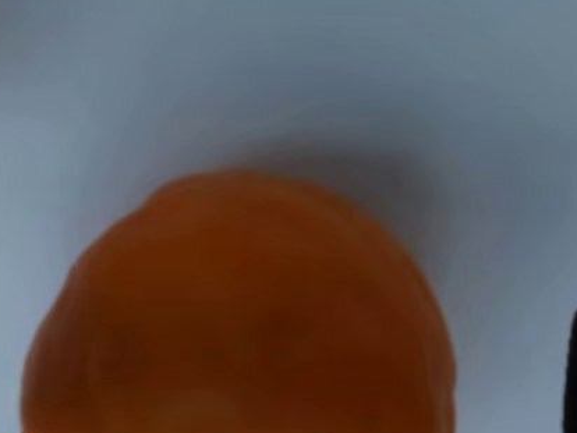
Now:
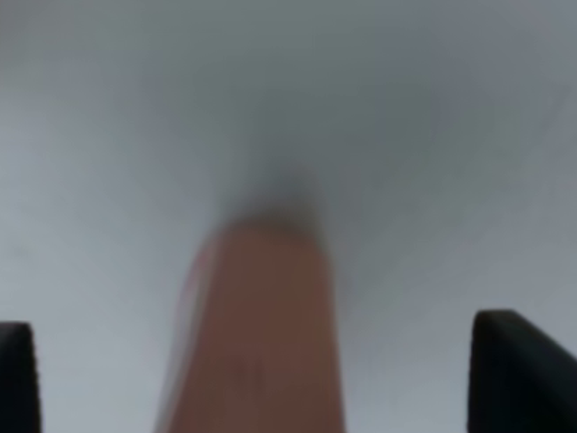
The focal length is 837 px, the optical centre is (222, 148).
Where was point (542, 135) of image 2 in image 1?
out of view
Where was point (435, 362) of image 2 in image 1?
[75, 45]
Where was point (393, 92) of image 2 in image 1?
out of view
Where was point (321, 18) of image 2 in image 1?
out of view
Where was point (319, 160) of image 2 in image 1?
out of view
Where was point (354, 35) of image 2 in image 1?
out of view
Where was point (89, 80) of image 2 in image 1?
out of view
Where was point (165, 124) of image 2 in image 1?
out of view
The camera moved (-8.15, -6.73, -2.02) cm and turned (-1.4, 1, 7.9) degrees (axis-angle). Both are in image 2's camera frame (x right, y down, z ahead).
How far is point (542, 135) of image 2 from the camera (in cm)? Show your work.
In image 1: out of view, so can't triangulate
Depth: about 17.3 cm
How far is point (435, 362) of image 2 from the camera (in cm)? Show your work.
In image 1: (75, 45)
Lens distortion: small
With the camera's turn undone = (75, 45) rotated by (1.4, -1, -7.9) degrees = (45, 46)
Shift in x = 45 - 435 = -390 px
Pixels from centre = 45 - 222 = -177 px
Depth = (focal length * move right - pixels from centre * move ahead) / shift = (837 * (-8.15) - (-177) * (-2.02)) / (-390) = (-6821.55 - 357.54) / (-390) = -7179.09 / (-390) = 18.4 cm
